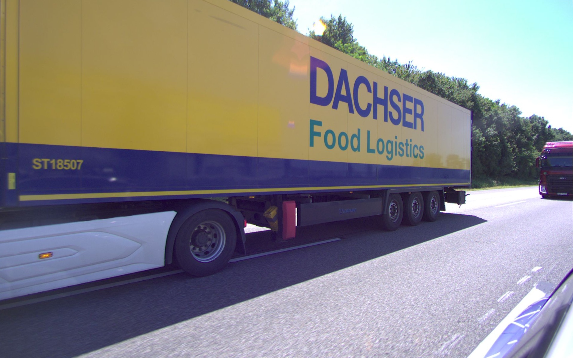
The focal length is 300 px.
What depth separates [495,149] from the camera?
4767 cm

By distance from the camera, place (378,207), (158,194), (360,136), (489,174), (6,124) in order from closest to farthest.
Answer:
1. (6,124)
2. (158,194)
3. (360,136)
4. (378,207)
5. (489,174)

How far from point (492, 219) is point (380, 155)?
19.2 feet

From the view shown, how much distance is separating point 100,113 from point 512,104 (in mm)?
78459

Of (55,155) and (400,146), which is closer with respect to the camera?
(55,155)

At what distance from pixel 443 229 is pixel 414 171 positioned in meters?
1.69

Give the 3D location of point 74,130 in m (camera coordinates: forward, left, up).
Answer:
(3.48, 2.44, 0.51)

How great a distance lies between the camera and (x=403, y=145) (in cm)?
801

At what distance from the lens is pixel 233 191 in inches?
177

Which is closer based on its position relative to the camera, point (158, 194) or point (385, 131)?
point (158, 194)

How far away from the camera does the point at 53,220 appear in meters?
3.40

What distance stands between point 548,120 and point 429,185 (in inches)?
3632

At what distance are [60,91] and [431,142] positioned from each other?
30.3 ft

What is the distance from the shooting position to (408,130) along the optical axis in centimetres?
818

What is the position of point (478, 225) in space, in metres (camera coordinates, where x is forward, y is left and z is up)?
(8.71, -5.76, -1.42)

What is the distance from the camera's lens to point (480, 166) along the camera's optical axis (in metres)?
45.1

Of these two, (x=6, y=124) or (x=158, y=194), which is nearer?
(x=6, y=124)

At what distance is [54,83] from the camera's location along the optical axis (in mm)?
3154

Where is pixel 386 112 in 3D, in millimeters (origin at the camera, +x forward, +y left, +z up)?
(7468, -2630, 1527)

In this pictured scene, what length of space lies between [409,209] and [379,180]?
2259 millimetres

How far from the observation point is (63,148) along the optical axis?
140 inches

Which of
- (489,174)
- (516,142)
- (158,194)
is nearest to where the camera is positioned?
(158,194)

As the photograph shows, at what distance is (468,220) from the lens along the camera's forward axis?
32.1ft
